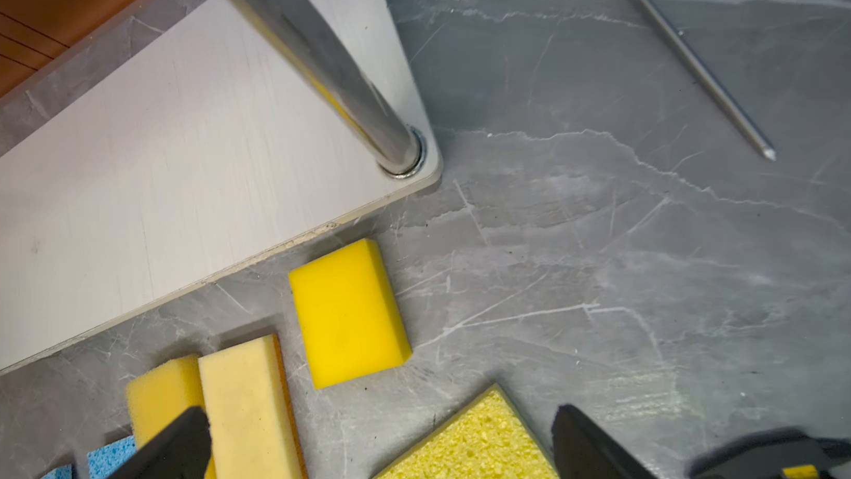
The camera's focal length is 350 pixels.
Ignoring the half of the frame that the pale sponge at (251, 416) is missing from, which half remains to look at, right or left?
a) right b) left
b) left
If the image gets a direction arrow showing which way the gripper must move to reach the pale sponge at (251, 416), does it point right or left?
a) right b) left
b) left
